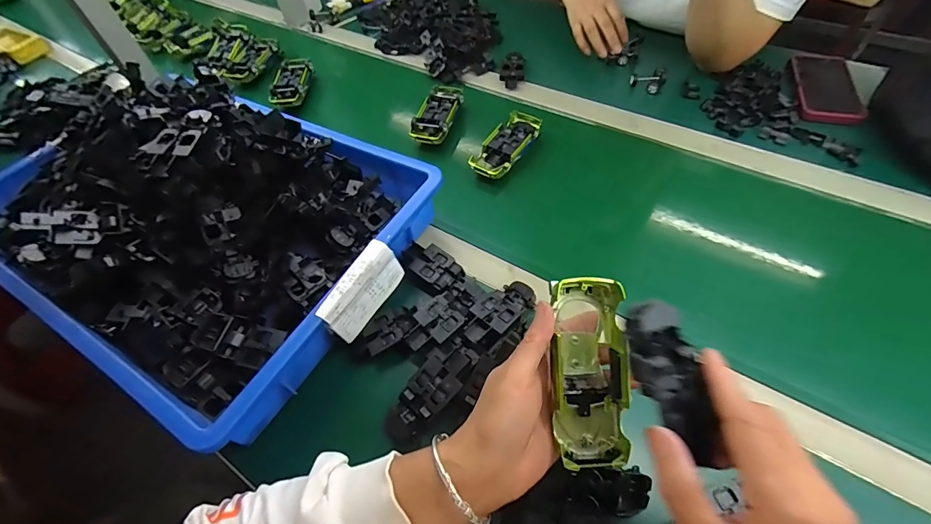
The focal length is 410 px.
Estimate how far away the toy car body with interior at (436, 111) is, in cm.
66.6
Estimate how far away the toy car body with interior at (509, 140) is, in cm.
61.9
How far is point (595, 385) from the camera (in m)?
0.289
